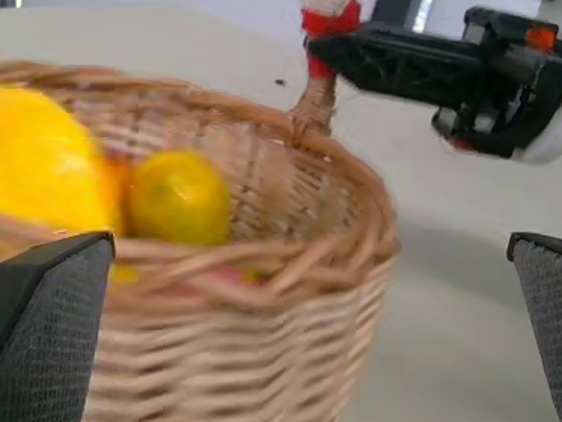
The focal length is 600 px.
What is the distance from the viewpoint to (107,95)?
0.273m

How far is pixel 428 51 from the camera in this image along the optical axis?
0.802ft

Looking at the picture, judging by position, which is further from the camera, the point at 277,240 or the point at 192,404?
the point at 277,240

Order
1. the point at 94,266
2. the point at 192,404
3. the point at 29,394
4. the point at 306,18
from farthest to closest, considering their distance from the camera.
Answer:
the point at 306,18
the point at 192,404
the point at 94,266
the point at 29,394

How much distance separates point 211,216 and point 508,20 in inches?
5.88

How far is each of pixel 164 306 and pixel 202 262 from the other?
0.046 feet

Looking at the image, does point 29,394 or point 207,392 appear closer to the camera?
point 29,394

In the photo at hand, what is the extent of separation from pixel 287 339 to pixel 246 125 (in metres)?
0.137

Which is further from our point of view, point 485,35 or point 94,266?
point 485,35

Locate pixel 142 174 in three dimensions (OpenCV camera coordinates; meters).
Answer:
(-0.058, -0.015, 0.245)

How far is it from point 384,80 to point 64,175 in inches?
5.37

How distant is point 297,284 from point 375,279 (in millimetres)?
47

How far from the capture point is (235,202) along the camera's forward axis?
29.1 centimetres

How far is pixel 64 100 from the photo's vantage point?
26.6 centimetres

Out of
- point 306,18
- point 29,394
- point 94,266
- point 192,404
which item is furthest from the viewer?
point 306,18

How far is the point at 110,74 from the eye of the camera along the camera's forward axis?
27.1cm

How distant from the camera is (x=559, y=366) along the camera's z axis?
0.093 metres

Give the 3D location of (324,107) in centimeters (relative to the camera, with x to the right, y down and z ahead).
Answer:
(1.9, -4.5, 26.0)

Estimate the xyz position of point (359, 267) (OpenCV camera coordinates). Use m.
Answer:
(0.024, 0.018, 0.186)

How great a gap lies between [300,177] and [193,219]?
2.28 inches

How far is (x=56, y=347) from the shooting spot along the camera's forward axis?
0.078m

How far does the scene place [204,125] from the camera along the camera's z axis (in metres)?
0.281

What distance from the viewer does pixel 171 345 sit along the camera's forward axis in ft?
0.476
